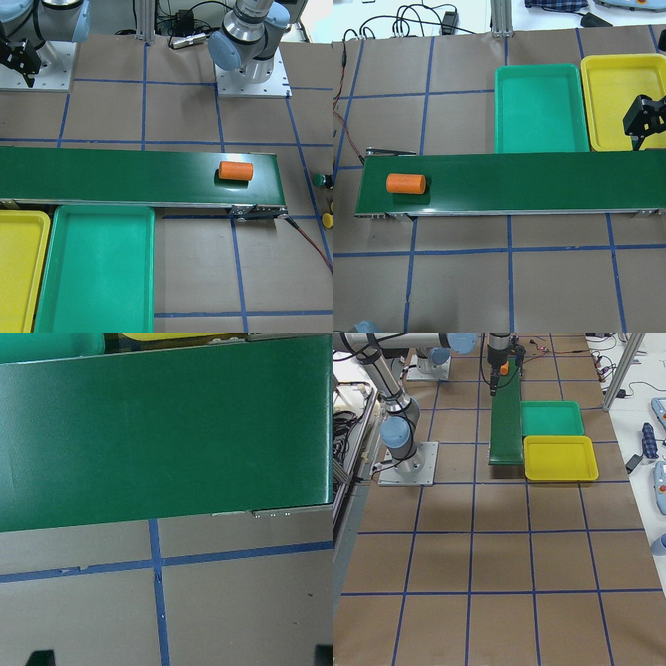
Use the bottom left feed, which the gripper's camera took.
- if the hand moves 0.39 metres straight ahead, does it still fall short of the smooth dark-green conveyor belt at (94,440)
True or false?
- False.
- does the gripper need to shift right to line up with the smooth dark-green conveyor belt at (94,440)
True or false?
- False.
